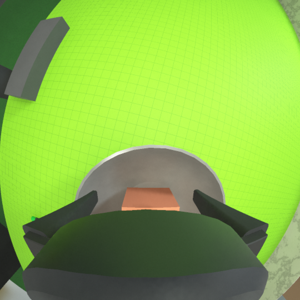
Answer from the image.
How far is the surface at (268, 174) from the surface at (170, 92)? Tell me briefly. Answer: About 25.8 cm, straight-line.
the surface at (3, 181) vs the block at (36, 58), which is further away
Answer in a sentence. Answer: The more distant is the surface at (3, 181).
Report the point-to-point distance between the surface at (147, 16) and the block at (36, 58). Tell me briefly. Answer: 21.1 cm
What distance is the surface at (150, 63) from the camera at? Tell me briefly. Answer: 18.3 cm.
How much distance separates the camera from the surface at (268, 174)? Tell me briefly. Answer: About 21.3 cm.
